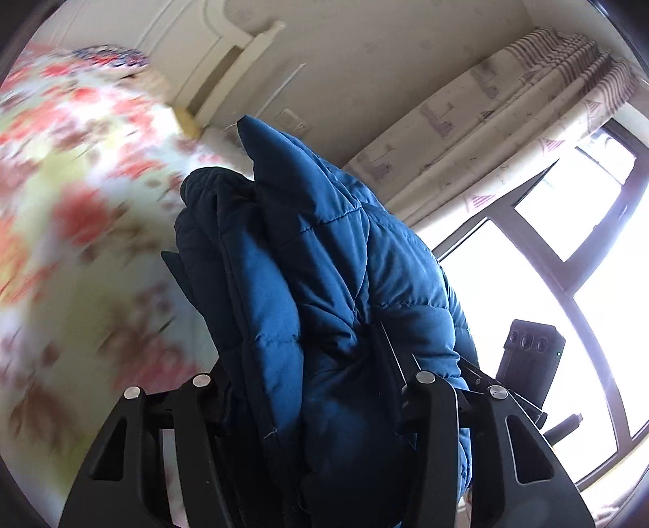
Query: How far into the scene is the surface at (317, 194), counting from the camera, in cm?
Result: 9.5
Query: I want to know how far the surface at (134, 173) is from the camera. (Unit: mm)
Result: 220
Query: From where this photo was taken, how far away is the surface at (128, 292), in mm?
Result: 151
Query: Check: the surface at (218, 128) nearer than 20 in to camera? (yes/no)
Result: no
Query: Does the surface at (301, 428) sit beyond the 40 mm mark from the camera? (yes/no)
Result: yes
